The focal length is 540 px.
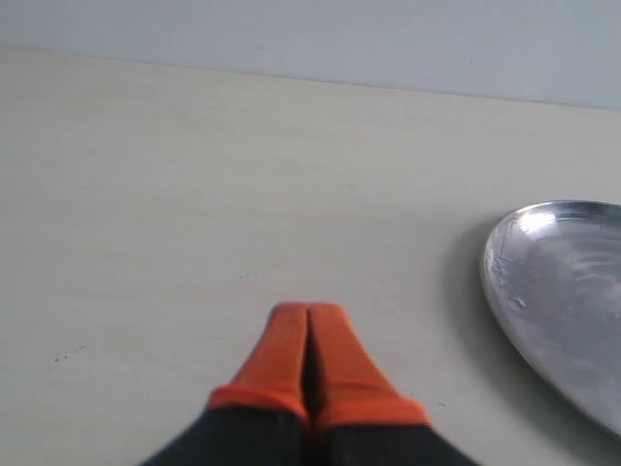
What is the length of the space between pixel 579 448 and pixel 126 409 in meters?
0.240

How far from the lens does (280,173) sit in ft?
1.566

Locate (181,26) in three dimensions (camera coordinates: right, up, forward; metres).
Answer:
(-0.145, 0.232, 0.600)

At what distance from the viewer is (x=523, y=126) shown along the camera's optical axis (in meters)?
0.615

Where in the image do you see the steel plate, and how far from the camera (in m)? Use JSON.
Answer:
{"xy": [584, 295], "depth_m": 0.395}

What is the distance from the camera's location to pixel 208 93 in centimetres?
58.2

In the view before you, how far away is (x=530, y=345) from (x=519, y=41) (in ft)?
1.395

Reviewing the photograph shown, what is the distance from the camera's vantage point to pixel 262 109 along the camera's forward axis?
57.1cm

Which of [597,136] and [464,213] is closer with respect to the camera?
[464,213]

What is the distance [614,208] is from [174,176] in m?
0.375

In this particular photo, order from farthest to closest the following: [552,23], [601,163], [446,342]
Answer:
[552,23]
[601,163]
[446,342]

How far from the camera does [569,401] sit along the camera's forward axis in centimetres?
30.5

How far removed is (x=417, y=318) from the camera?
0.360 m

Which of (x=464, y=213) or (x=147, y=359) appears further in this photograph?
(x=464, y=213)

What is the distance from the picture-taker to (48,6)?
57.7 centimetres

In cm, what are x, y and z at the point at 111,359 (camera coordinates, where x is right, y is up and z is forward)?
(-11.0, -7.0, 30.6)

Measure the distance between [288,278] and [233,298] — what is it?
42 mm

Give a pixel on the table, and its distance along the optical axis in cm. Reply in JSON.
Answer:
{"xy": [121, 185], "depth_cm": 43.2}

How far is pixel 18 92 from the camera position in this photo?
0.528 metres
